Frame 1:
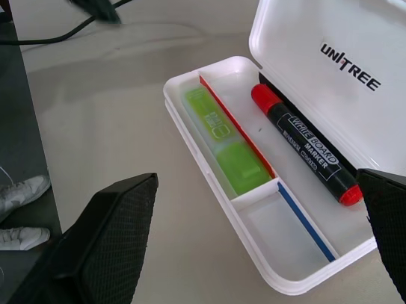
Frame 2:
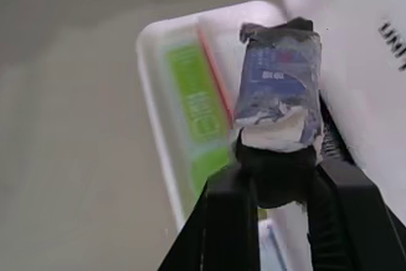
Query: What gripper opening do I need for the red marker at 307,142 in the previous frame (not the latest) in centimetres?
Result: 1.8 centimeters.
